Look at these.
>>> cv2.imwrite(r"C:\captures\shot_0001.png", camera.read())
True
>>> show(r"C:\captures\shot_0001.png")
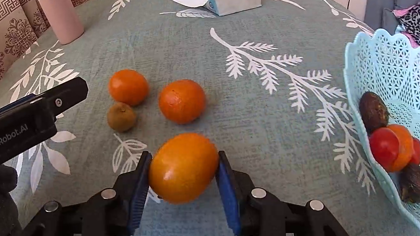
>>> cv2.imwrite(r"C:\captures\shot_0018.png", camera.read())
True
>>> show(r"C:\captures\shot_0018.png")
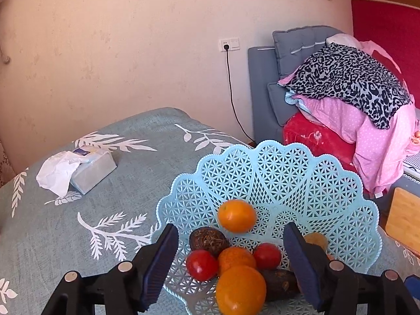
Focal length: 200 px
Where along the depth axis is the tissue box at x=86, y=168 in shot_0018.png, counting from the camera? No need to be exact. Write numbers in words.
Eleven inches.
